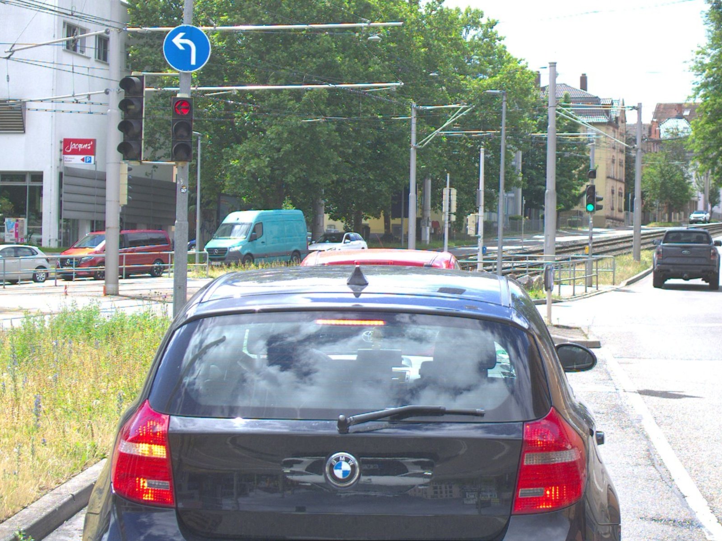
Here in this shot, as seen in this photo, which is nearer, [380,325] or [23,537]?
[380,325]

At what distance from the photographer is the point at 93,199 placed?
70310 mm

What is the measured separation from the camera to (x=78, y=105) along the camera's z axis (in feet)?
227

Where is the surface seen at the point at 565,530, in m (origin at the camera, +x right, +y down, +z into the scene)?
(0.59, 0.74, 4.43)

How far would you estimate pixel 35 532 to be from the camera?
7.58 meters

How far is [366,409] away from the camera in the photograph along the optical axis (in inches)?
183

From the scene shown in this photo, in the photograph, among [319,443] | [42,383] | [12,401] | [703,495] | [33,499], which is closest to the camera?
[319,443]

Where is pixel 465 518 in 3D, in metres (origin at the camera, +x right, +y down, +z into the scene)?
(0.29, 0.69, 4.35)

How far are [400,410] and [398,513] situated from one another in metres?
0.40

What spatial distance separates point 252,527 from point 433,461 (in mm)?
547

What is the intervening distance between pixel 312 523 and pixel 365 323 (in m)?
0.67

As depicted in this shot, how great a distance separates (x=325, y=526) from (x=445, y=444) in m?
0.41

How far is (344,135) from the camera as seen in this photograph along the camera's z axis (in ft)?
234

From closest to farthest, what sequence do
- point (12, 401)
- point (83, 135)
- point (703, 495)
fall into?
point (703, 495) → point (12, 401) → point (83, 135)

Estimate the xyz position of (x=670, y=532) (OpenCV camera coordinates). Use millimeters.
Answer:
(1664, 1398, 8305)

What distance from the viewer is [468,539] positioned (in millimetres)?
4366

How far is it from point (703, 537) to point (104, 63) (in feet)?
217

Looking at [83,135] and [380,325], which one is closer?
[380,325]

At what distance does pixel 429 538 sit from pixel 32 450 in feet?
20.2

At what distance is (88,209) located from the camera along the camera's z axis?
229 ft

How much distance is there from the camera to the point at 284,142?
7182cm

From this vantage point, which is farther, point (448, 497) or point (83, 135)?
point (83, 135)

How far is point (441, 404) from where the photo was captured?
16.4ft
